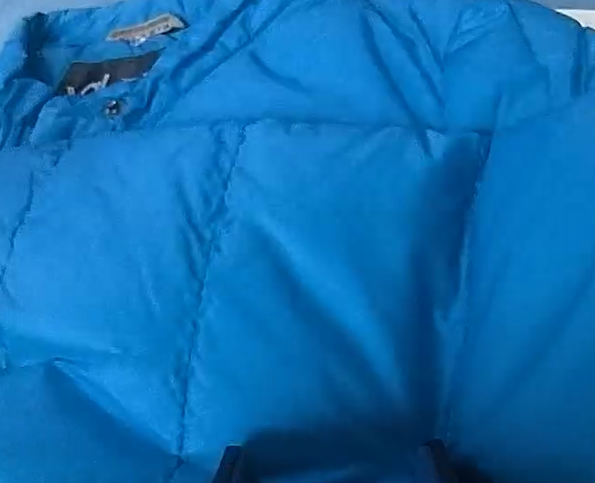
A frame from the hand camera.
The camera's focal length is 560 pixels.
Prompt: Judging by depth only, is pixel <335, 342> nearer to the viewer than pixel <22, 359>? Return a boolean.
Response: True

Prompt: How far is pixel <157, 229> from pixel <335, 342>, in m? Digits only.
Response: 0.062

Prompt: At what distance from the camera does pixel <76, 171> appear, in m? Digits only.
Response: 0.177

Prompt: From this vantage point, how far off is pixel <157, 229>, in m? Digits only.
Response: 0.149

Prompt: Find the distance between pixel <324, 418> and pixel <93, 90>. (Unit: m) Digits only.
Response: 0.201

